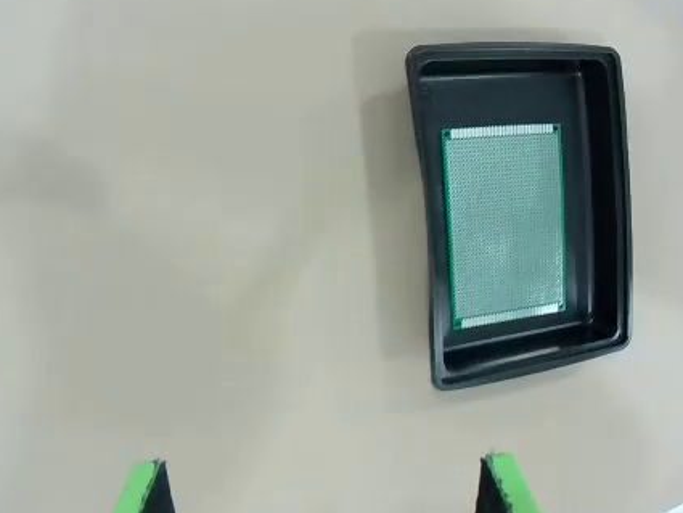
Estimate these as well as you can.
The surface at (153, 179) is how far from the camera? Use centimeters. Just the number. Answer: 30.2
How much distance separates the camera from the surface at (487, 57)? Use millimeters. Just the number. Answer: 299
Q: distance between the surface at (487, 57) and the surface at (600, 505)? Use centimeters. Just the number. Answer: 35.0
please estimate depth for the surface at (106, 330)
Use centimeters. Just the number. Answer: 31.1
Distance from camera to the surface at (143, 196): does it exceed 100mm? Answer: yep
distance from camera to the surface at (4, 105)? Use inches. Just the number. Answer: 10.9
